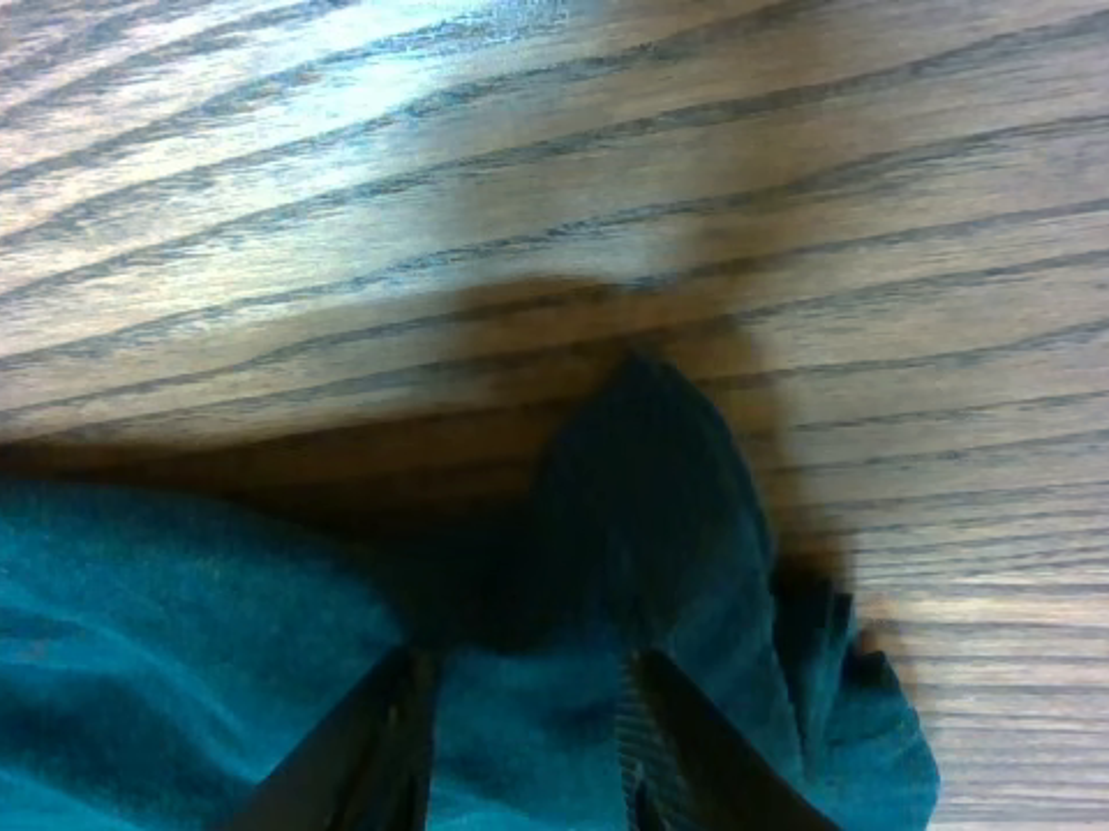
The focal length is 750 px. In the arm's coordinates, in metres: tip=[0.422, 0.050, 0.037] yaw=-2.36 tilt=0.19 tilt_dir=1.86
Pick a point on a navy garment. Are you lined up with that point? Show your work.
Navy garment: at (79, 645)
Going straight down, the gripper lands at: (539, 532)
Error right in the picture ≈ -0.090 m
Error up in the picture ≈ -0.038 m
Picture right, in the arm's axes = (cos(yaw), sin(yaw)) = (cos(-2.36), sin(-2.36)) = (-0.710, -0.704)
Picture up, in the arm's axes = (-sin(yaw), cos(yaw)) = (0.704, -0.710)
Move = error right * picture right + error up * picture up = -0.090 * (-0.710, -0.704) + (-0.038) * (0.704, -0.710) = (0.037, 0.090) m
Target = tip + move = (0.422, 0.050) + (0.037, 0.090) = (0.459, 0.140) m
Distance to move = sqrt(0.037^2 + 0.090^2) = 0.097 m
Lined up (within 0.02 m)? 0.097 >= 0.02, so no
